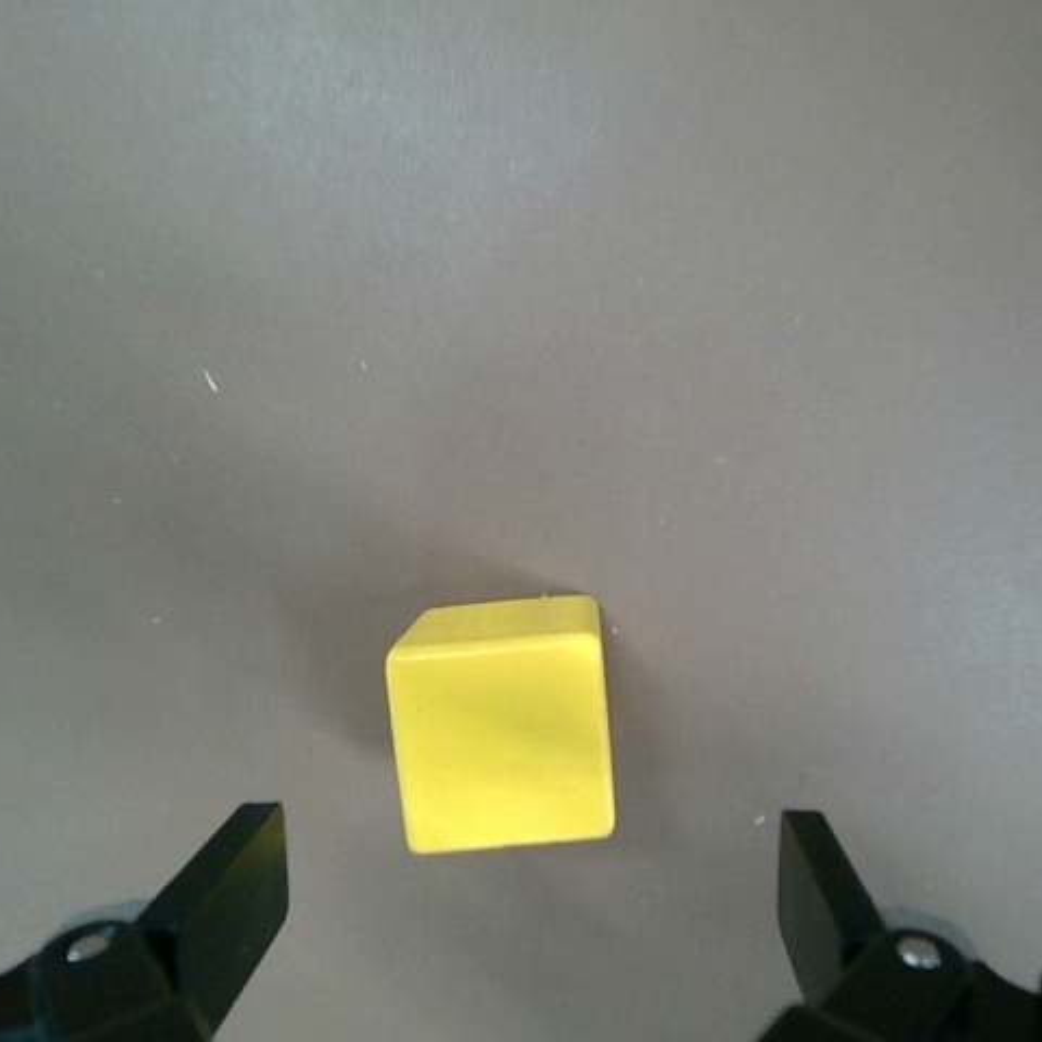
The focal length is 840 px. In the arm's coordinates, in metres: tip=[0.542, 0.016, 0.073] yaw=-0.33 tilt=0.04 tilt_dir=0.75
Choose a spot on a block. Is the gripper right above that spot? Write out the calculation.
Block: pixel (502, 721)
Where the gripper would land: (544, 793)
Error right in the image ≈ -0.009 m
Error up in the image ≈ 0.016 m
Image right, in the arm's axes = (cos(yaw), sin(yaw)) = (cos(-0.33), sin(-0.33)) = (0.946, -0.324)
Image up, in the arm's axes = (-sin(yaw), cos(yaw)) = (0.324, 0.946)
Move = error right × image right + error up × image up = -0.009 × (0.946, -0.324) + 0.016 × (0.324, 0.946) = (-0.003, 0.018) m
New position = tip + move = (0.542, 0.016) + (-0.003, 0.018) = (0.539, 0.034) m
Length of the move = √((-0.003)² + 0.018²) = 0.018 m
Lined up (within 0.02 m)? 0.018 < 0.02, so yes
